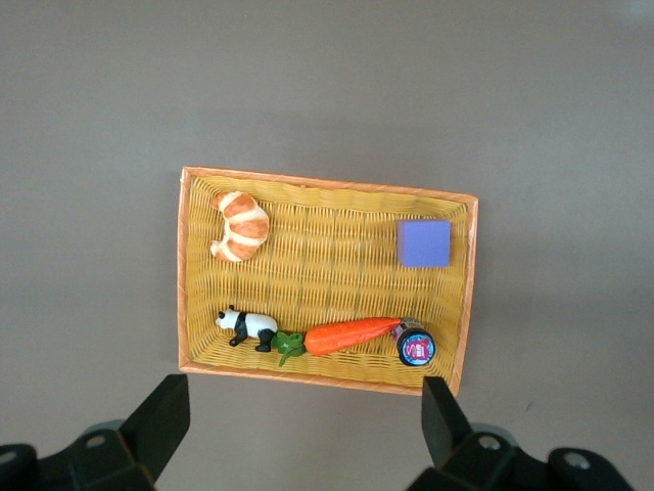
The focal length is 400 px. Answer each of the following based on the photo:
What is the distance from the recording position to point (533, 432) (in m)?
0.624

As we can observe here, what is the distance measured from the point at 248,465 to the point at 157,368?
8.46 inches

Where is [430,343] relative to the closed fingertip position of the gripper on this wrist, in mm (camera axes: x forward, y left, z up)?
(352, -142, -59)

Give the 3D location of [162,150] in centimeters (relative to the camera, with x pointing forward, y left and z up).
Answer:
(57.9, 24.6, 14.5)

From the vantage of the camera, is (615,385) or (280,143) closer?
(280,143)

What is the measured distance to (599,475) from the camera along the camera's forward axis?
0.301 ft

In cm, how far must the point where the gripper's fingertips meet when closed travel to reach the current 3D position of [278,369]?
41.7

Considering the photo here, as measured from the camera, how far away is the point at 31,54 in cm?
56.5

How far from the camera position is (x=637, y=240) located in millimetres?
585

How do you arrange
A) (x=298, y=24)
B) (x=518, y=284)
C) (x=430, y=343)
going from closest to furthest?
1. (x=430, y=343)
2. (x=298, y=24)
3. (x=518, y=284)

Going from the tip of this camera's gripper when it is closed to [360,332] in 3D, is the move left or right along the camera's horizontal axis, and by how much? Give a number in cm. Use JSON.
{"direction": "right", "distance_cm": 5.4}

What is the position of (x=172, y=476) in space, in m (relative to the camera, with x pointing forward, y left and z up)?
(0.641, 0.258, -0.369)

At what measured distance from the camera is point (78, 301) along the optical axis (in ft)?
1.993

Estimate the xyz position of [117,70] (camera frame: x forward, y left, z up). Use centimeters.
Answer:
(56.6, 30.7, 25.9)

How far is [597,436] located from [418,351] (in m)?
0.365

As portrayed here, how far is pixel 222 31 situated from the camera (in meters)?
0.558

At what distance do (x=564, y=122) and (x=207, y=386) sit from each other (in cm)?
66.6

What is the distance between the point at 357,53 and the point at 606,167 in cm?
39.8

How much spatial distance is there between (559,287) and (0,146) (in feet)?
2.823

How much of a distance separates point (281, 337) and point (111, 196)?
328 millimetres

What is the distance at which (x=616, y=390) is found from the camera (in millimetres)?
614

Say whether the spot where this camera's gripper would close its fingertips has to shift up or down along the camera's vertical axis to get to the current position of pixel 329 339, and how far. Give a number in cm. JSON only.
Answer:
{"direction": "down", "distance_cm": 6.7}

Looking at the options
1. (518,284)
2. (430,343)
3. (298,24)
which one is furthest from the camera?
(518,284)

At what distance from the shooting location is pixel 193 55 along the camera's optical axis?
0.562m

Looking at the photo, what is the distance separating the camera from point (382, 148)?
1.886ft

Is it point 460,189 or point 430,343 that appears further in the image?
point 460,189

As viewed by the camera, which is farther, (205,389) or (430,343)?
(205,389)
